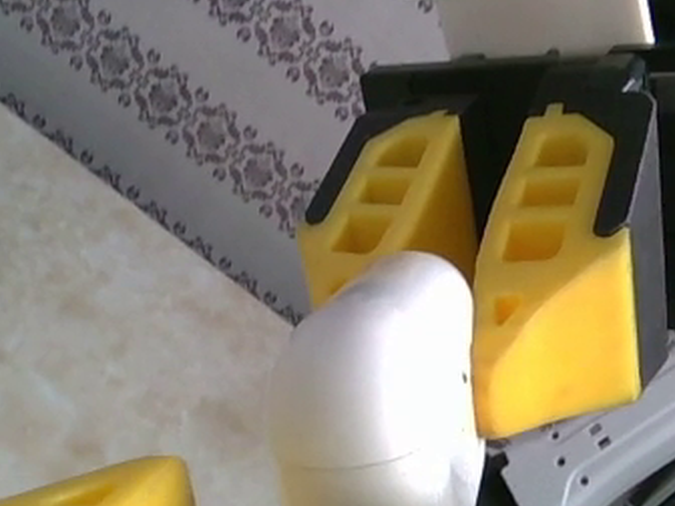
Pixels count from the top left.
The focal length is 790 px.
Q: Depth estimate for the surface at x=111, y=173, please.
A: 85.5 centimetres
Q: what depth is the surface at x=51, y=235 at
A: 67.3 centimetres
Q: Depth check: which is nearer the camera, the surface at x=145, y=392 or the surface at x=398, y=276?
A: the surface at x=398, y=276
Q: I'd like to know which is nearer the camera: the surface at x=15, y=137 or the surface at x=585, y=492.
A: the surface at x=585, y=492
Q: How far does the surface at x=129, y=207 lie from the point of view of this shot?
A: 76.9 centimetres
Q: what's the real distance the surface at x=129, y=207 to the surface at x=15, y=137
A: 11.5 centimetres
